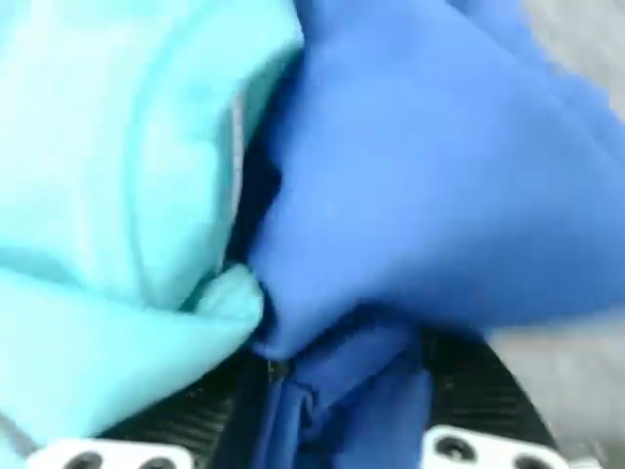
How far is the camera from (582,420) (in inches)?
5.50

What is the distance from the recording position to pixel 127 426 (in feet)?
0.263

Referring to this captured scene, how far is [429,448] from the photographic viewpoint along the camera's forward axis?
7.3cm

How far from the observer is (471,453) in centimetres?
7.3

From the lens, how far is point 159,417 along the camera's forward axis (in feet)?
0.271
